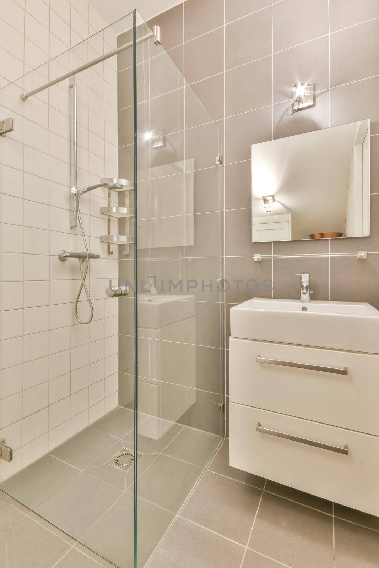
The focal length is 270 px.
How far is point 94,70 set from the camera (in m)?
1.03

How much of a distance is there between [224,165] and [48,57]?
3.80 feet

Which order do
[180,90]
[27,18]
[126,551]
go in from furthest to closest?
[27,18] > [180,90] > [126,551]

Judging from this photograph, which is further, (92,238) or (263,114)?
(263,114)

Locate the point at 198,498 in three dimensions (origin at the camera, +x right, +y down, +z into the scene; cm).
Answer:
(4, 100, 127)

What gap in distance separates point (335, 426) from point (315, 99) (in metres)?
1.58

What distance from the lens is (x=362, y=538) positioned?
108cm

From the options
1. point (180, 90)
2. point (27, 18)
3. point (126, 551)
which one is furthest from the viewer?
point (27, 18)

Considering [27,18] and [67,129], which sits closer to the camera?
[67,129]

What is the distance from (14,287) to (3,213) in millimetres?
345

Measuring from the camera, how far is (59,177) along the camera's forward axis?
3.60 ft

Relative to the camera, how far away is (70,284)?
3.56 ft

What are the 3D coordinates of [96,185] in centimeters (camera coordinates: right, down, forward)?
(-34, -36, 100)

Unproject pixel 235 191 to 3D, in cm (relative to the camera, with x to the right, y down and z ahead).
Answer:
(28, -56, 167)

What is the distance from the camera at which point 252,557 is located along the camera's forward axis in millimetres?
1010

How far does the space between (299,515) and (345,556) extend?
0.20 m

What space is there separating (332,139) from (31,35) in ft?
5.50

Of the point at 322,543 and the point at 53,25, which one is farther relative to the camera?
the point at 53,25

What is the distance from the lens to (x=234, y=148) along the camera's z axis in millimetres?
1661

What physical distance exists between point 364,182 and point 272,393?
1096 mm

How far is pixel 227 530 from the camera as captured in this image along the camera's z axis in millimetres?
1114

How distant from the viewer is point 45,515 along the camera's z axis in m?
1.14

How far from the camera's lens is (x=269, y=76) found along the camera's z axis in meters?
1.55
